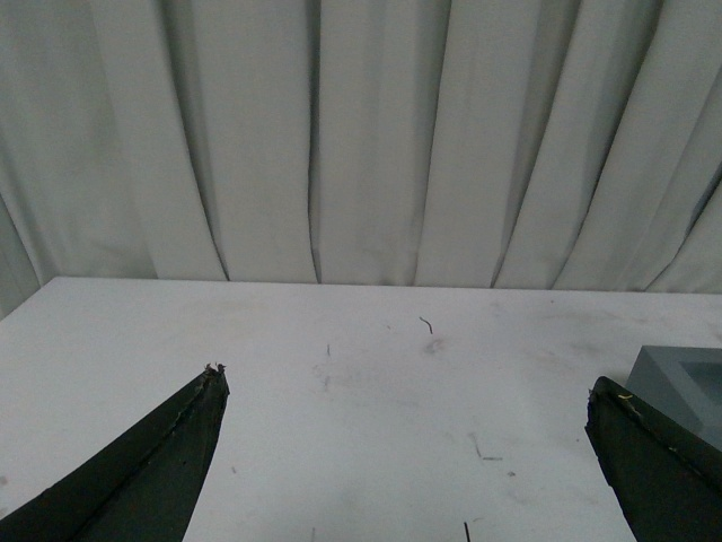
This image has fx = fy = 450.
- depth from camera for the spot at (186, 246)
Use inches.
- 22.7 inches
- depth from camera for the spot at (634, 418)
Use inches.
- 3.3 inches
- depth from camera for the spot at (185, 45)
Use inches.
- 17.5 inches
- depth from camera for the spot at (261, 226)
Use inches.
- 21.9 inches
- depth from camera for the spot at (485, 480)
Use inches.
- 14.8 inches
